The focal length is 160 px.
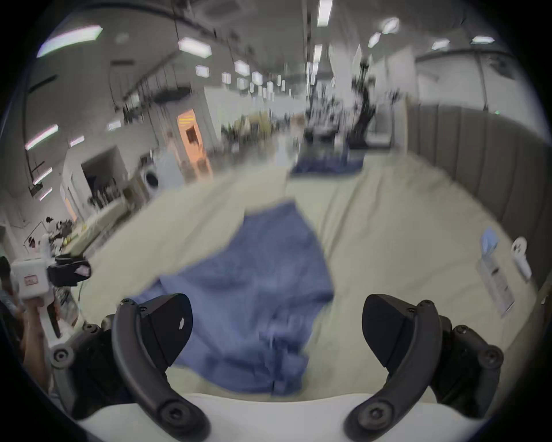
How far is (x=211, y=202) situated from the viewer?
748 millimetres

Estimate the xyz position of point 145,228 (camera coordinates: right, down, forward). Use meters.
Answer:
(-0.692, 0.040, 0.691)

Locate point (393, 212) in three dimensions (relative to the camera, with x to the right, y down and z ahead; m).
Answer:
(0.345, -0.027, 0.402)

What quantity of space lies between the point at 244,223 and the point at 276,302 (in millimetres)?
303

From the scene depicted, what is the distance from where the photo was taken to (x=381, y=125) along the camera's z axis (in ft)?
9.464

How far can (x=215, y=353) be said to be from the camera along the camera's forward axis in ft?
0.634

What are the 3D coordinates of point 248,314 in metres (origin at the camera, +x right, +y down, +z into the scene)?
(-0.048, 0.163, 0.255)

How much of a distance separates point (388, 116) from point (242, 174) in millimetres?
3461

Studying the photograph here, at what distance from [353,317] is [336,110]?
4449mm

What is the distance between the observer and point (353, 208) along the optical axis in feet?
1.510

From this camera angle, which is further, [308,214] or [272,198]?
[272,198]

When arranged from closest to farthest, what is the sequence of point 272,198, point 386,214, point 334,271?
1. point 334,271
2. point 386,214
3. point 272,198

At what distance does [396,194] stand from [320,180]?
32.2 centimetres

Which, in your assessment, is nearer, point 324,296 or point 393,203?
point 324,296

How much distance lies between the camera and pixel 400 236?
1.060ft

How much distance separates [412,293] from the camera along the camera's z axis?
21.0cm

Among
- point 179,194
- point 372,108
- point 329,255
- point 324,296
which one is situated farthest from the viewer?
point 372,108

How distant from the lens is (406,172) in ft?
1.971

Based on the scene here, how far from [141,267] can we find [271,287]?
46.8 centimetres

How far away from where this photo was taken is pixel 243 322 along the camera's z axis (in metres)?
0.241

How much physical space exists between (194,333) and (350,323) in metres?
0.267

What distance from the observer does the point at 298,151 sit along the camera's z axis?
12.294ft
